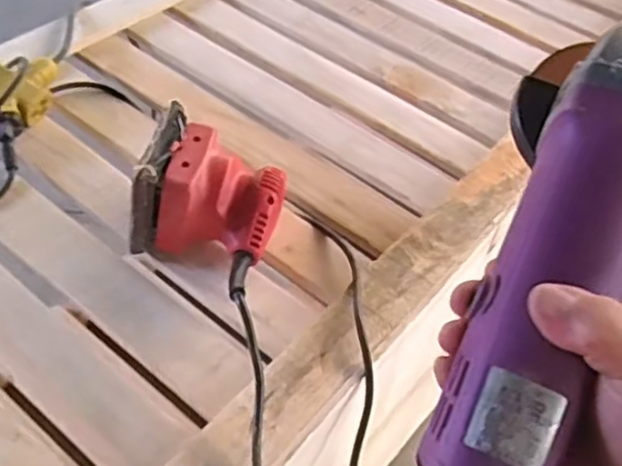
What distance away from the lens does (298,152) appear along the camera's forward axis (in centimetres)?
79.0

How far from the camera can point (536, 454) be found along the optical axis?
289 millimetres

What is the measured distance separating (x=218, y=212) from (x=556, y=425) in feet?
1.305

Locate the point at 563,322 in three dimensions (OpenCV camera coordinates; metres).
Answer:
(0.106, 0.038, 0.290)

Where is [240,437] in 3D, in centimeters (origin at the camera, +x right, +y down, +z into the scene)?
(-5.5, 15.9, 54.4)

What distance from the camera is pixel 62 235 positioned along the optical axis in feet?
2.249

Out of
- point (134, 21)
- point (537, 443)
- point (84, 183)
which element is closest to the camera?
point (537, 443)

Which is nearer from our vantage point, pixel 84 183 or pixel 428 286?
pixel 428 286

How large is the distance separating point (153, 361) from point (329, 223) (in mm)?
226

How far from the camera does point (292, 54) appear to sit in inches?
36.12

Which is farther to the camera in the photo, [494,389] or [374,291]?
[374,291]

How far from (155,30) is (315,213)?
387mm

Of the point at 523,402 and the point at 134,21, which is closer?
the point at 523,402

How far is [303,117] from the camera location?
0.829m

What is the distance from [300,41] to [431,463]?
0.739 metres

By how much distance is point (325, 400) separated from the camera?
1.863 feet

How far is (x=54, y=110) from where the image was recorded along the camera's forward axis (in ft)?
2.625

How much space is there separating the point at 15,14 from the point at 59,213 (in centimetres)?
142.8

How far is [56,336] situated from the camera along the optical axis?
1.997ft

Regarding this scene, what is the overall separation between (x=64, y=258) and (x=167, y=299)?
0.114 meters

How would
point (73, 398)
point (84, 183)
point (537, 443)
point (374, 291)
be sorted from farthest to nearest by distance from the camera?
point (84, 183)
point (374, 291)
point (73, 398)
point (537, 443)

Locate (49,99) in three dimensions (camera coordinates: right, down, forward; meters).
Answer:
(-0.297, -0.152, 0.796)

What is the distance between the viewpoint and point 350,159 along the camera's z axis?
791 mm
